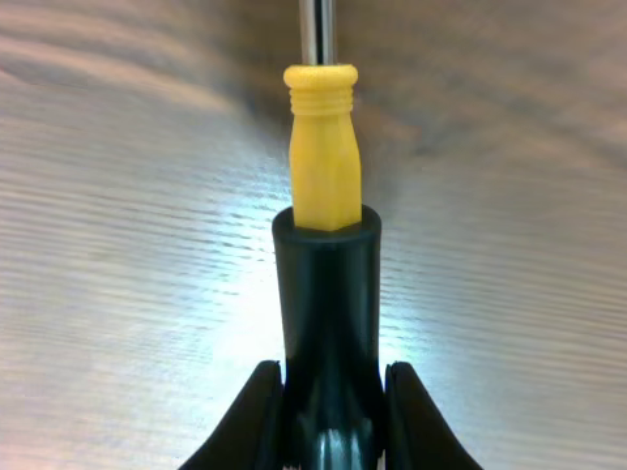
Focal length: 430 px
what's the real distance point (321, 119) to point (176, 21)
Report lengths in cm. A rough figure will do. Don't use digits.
Ten centimetres.

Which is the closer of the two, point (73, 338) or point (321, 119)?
Point (321, 119).

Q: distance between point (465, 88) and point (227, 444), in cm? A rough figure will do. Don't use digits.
Thirteen centimetres.

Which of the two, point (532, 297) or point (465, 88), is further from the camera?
Point (532, 297).

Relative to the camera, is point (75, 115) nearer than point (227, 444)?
No.

